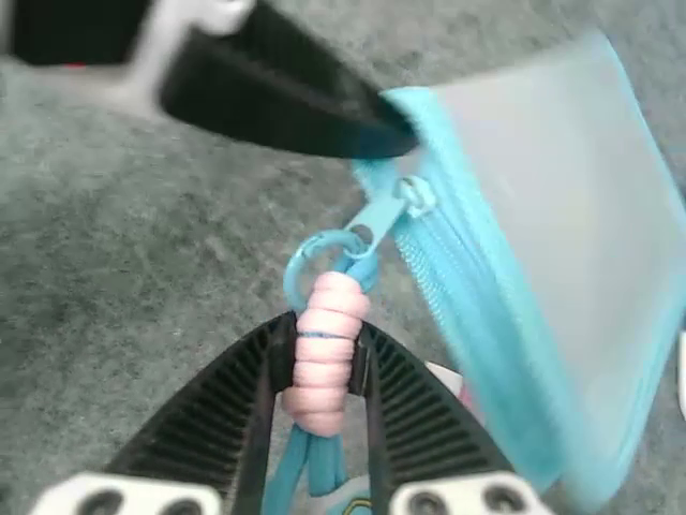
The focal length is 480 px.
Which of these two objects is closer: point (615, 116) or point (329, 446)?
point (329, 446)

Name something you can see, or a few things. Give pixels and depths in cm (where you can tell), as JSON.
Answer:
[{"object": "pink coiled charm", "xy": [321, 350], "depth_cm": 12.4}, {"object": "pouch", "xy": [536, 181]}]

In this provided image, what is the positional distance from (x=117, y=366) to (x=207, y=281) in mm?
54

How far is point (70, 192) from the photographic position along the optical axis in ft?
0.744

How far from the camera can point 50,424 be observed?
21.1 centimetres

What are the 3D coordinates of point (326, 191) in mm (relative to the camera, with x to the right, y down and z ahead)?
(-13, -34, 245)

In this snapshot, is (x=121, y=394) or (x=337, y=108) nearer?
(x=337, y=108)

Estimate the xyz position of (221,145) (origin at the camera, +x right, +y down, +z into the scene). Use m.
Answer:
(-0.065, -0.056, 0.240)

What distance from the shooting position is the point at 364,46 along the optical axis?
25.9 cm

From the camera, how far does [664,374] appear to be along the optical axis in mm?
260

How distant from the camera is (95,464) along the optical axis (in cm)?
21.1

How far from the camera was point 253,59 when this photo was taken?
0.100 meters

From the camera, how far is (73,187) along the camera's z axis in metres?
0.227

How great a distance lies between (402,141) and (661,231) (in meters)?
0.204

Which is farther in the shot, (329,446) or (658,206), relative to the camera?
(658,206)

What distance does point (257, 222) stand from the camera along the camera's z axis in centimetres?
23.8

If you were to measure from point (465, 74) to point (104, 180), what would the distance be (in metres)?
0.195

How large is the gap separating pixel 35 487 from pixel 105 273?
0.315ft
